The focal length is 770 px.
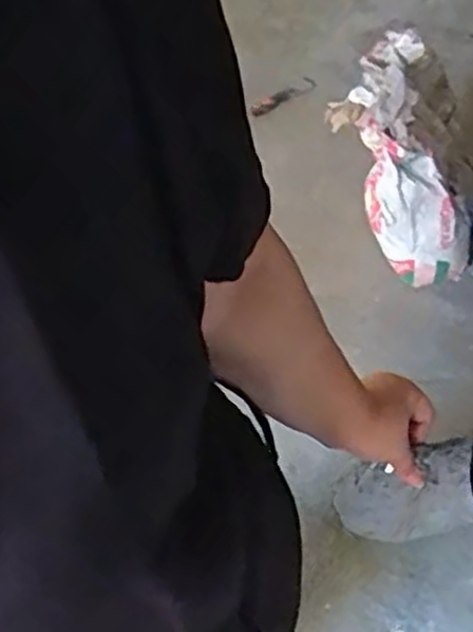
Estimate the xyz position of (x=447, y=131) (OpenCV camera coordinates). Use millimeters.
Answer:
(472, -407, 1776)

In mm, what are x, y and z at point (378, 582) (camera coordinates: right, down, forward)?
(259, 485, 1365)

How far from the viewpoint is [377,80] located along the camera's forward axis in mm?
1597

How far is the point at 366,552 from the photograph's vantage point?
54.89 inches

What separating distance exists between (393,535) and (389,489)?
0.164 feet

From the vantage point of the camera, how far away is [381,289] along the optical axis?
5.868 ft

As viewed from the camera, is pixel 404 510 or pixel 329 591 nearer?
pixel 404 510

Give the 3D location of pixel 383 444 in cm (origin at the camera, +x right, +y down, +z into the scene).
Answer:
(12.2, 10.7, 63.4)

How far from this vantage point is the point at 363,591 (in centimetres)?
135.8

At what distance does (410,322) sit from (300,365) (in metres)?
1.271

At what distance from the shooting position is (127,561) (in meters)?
0.232

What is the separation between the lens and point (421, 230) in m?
1.692

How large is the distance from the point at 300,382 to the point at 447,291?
4.259 ft

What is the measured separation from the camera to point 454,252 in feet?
5.709

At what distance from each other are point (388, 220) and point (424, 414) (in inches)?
42.42

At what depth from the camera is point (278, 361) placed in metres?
0.514

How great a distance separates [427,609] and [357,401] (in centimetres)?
92.0

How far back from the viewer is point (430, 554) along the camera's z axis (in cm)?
138.1

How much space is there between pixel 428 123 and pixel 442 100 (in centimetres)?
5.4
